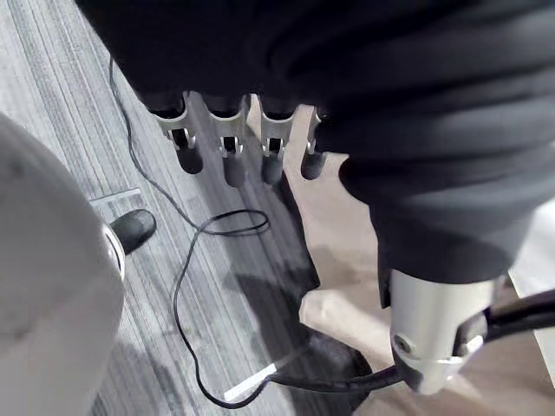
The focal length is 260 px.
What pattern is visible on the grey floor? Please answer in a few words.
Fine, streaky parallel lines
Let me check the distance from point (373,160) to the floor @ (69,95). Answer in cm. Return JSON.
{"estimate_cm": 73.5}
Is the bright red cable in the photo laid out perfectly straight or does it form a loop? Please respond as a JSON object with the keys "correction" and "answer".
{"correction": "The cable is black, not bright red.", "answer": "It forms a loop."}
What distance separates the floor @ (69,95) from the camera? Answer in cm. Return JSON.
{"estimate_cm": 56.0}
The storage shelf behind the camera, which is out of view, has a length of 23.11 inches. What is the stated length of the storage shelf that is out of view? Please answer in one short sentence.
The storage shelf is stated to be 23.11 inches long.
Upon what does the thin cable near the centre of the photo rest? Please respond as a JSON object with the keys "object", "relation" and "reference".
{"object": "thin cable", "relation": "on", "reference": "floor"}
